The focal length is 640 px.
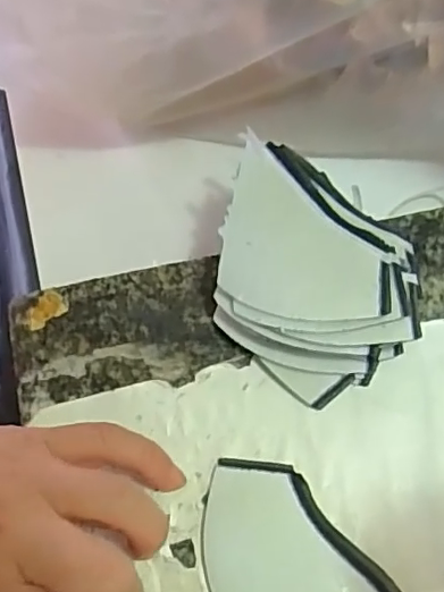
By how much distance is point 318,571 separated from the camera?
0.252m

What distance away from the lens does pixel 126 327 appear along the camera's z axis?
30.3 cm

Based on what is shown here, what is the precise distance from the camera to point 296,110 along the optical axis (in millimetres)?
355

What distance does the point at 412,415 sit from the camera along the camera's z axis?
0.915 feet

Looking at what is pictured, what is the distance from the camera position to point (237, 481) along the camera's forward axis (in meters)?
0.271

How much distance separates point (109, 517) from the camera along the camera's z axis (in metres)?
0.227

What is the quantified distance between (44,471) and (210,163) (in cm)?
19.9

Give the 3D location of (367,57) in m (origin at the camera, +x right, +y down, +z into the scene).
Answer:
(0.071, -0.115, 0.327)

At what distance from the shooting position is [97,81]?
0.316 m

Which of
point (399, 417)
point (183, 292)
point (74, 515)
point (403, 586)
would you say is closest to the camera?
point (74, 515)

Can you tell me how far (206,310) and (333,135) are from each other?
0.126 metres

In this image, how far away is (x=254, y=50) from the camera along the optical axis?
308 mm

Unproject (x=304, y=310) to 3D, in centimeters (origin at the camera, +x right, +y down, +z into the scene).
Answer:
(3.5, 0.7, 27.3)

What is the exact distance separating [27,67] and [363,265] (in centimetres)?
17.4

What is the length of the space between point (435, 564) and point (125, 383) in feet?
0.513

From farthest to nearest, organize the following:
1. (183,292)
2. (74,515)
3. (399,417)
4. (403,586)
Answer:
(183,292) → (399,417) → (403,586) → (74,515)

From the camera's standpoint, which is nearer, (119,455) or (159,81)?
(119,455)

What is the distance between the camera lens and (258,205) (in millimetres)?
294

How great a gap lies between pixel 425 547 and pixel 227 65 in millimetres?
235

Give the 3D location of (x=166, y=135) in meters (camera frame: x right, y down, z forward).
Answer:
(-0.031, -0.088, 0.375)

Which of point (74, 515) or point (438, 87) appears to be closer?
point (74, 515)

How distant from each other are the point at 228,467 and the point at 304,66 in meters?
0.201

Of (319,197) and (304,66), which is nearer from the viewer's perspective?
(319,197)
